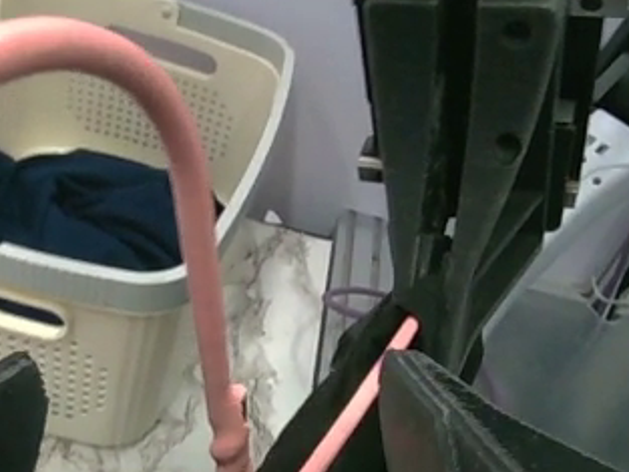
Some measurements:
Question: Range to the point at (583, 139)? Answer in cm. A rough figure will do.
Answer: I'd estimate 27 cm.

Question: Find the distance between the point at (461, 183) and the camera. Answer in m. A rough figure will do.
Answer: The camera is 0.24 m from the point at (461, 183).

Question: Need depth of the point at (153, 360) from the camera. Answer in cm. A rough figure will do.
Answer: 52 cm, roughly.

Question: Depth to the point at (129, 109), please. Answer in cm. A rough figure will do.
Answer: Somewhere near 80 cm.

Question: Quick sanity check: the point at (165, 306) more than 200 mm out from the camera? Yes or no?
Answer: yes

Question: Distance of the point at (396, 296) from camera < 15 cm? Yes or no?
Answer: no

